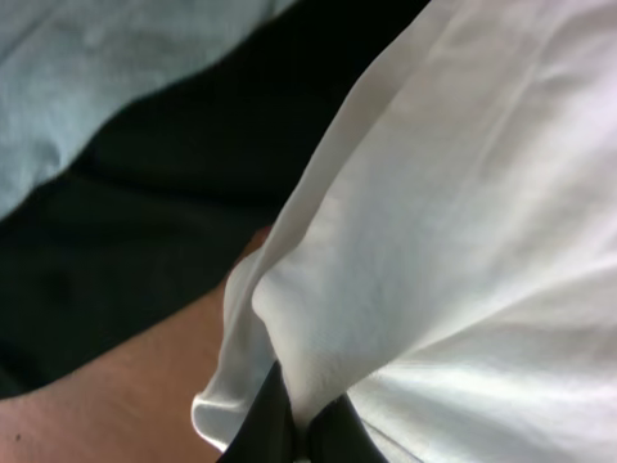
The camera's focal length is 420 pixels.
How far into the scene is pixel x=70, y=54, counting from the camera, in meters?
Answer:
Its depth is about 0.157 m.
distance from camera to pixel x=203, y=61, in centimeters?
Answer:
It's 16.1 cm away.
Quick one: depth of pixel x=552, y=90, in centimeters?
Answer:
Close to 16.2 cm.
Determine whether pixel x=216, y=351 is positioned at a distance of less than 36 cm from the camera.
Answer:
yes
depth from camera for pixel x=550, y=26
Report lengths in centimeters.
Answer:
The camera is 15.7 cm from pixel x=550, y=26.
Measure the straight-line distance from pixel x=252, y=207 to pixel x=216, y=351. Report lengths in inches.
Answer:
Somewhere around 3.0 in.
